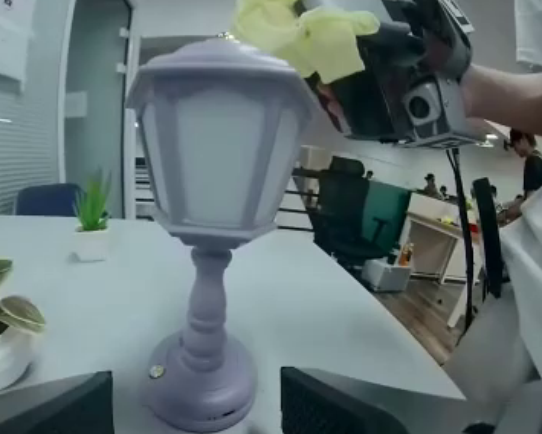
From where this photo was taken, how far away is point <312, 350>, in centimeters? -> 18 centimeters
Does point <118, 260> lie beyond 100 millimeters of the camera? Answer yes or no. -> Yes
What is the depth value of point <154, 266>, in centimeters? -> 28 centimeters
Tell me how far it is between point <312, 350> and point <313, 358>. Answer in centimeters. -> 1 centimeter
